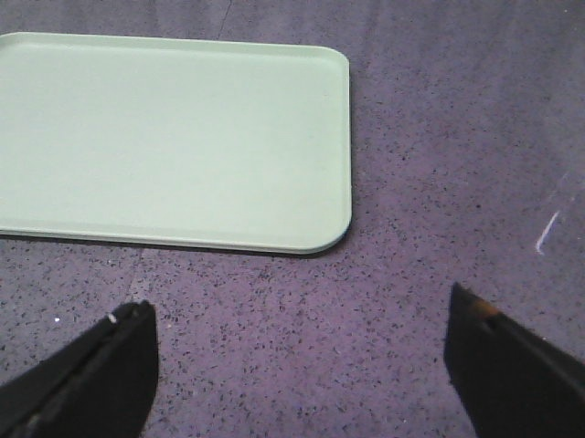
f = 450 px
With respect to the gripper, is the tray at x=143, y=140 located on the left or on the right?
Left.
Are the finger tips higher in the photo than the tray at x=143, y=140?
No.
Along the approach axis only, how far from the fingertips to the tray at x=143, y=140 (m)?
~0.275 metres.
